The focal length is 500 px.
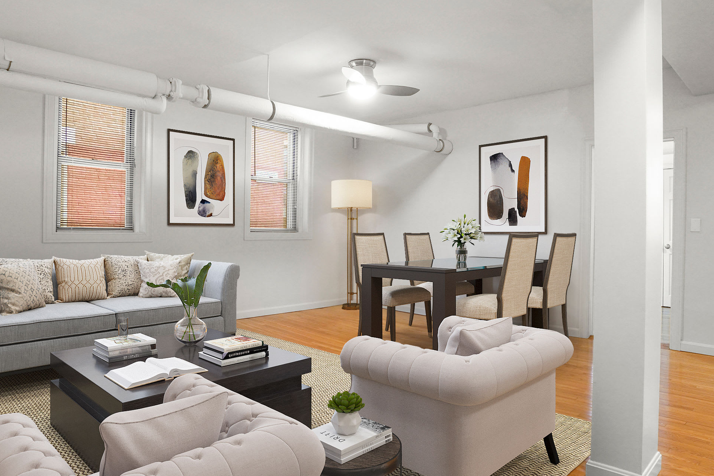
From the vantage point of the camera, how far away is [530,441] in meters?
2.21

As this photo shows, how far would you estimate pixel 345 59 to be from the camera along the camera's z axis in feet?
14.4

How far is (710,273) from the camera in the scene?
14.7 ft

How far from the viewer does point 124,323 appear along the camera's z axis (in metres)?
2.90

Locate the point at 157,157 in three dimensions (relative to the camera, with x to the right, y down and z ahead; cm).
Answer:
(-212, -85, 536)

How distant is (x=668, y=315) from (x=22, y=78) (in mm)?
7157

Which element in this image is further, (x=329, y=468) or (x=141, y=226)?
(x=141, y=226)

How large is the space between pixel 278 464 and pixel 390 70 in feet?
13.8

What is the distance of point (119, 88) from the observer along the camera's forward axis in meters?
3.85

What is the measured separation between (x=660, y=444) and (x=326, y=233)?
508 centimetres

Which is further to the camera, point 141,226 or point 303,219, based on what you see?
point 303,219

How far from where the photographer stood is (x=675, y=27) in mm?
3129

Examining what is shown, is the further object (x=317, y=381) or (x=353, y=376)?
(x=317, y=381)

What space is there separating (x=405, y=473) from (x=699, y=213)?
390 centimetres

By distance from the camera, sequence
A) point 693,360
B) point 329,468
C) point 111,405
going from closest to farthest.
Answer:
1. point 329,468
2. point 111,405
3. point 693,360

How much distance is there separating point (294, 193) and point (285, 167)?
369 mm

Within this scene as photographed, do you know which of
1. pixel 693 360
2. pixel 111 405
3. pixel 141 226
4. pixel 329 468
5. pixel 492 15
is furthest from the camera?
pixel 141 226

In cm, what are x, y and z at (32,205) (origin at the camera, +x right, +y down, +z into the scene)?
(-291, -29, 454)

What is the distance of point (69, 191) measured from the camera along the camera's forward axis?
483 cm

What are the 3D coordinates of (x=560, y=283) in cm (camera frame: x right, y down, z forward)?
(192, 43, 474)

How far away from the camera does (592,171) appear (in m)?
5.24

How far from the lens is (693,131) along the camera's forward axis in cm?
458

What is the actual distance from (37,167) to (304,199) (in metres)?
3.13
